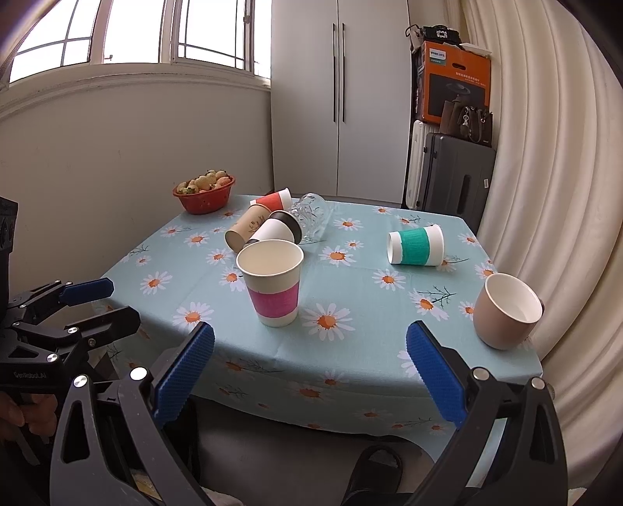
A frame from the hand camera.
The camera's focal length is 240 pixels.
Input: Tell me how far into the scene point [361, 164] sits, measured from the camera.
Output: Its depth is about 160.9 centimeters.
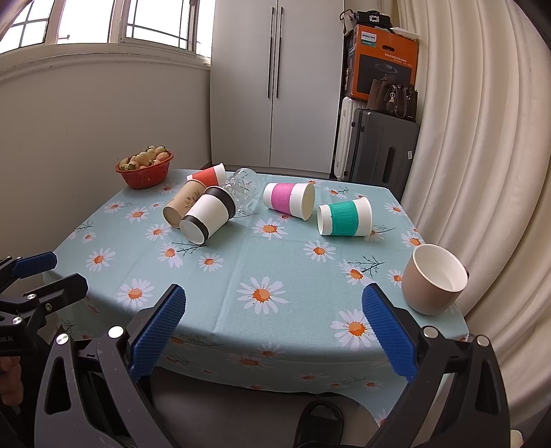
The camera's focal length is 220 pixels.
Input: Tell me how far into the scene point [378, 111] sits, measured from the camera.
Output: Its depth is about 104.7 centimeters.
